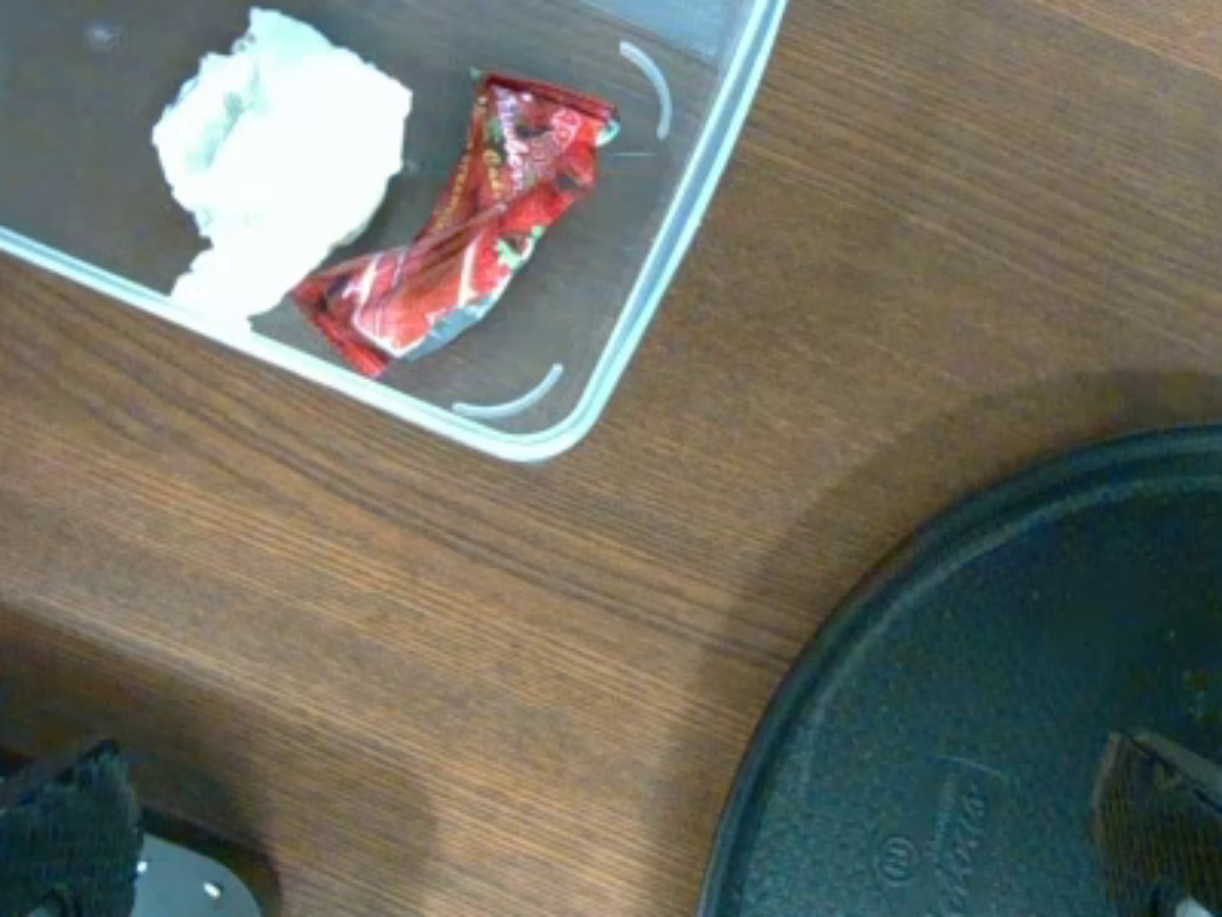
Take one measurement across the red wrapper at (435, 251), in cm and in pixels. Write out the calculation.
Real size ~ 11.2 cm
Edge pixels: (342, 356), (576, 94)
Apparent size = sqrt((576 - 342)**2 + (356 - 94)**2) = 351 px
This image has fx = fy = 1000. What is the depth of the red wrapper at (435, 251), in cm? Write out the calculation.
Depth = focal length * real size / apparent size = 1000 * 11.2 / 351 = 31.9 cm
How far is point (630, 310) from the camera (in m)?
0.34
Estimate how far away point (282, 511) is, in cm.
31.9
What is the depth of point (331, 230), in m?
0.31
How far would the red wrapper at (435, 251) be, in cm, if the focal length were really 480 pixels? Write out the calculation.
Depth = focal length * real size / apparent size = 480 * 11.2 / 351 = 15.3 cm
